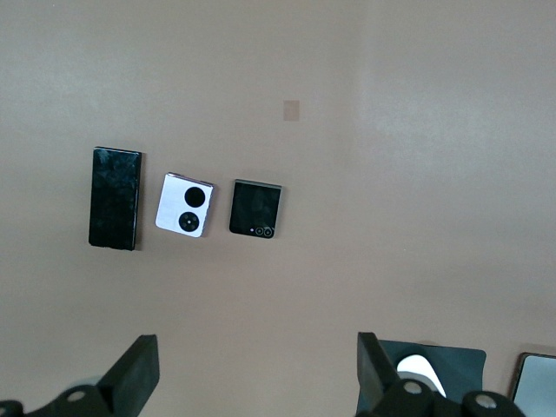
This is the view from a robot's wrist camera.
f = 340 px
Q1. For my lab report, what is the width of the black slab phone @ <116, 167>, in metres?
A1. 0.072

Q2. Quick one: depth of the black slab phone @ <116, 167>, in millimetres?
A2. 510

